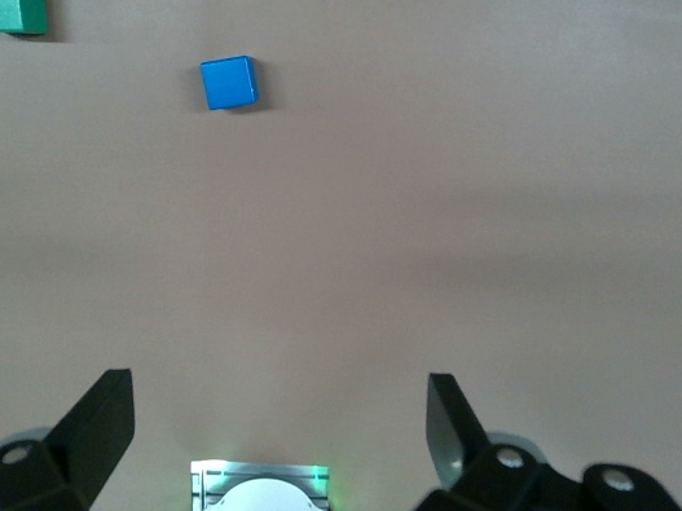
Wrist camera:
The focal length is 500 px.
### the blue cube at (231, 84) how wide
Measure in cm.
5.4

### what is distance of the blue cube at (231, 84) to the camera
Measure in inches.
20.5

